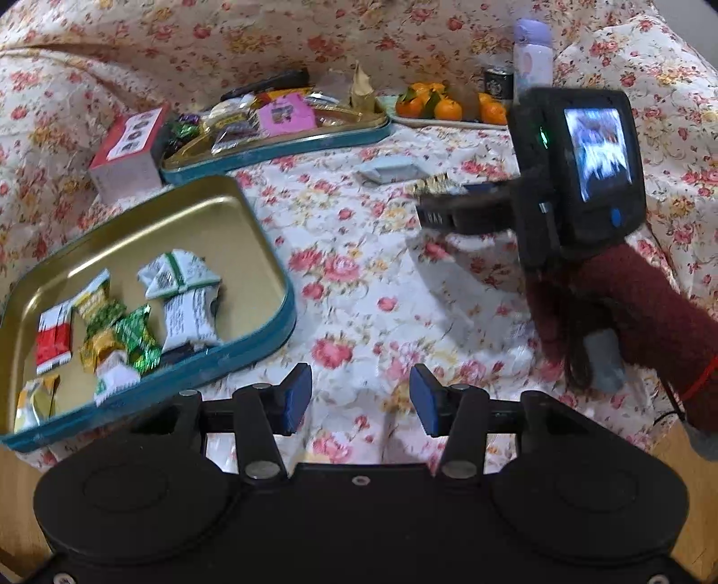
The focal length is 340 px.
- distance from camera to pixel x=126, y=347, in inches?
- I'd say 8.1 inches.
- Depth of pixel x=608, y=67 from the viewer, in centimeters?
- It's roughly 29.9 centimeters from the lens.
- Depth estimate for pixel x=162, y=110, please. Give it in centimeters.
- That's 37.6 centimeters.
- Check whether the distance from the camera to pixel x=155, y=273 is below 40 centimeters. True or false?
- True
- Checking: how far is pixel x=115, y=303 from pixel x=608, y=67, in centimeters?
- Around 66.1 centimeters, point to point.
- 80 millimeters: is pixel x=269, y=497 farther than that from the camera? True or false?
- False
